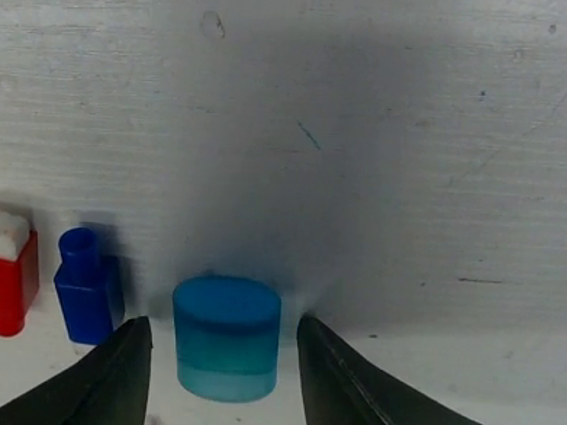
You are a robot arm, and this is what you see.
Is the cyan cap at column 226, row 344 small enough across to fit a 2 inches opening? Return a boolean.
true
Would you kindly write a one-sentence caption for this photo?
A teal, rounded object sits between two dark gripper fingers, with small blue and red pieces to the left.
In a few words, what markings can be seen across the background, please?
Fine streaks, small specks and scratches
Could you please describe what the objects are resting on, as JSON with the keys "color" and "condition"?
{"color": "light grey", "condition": "worn and marked"}
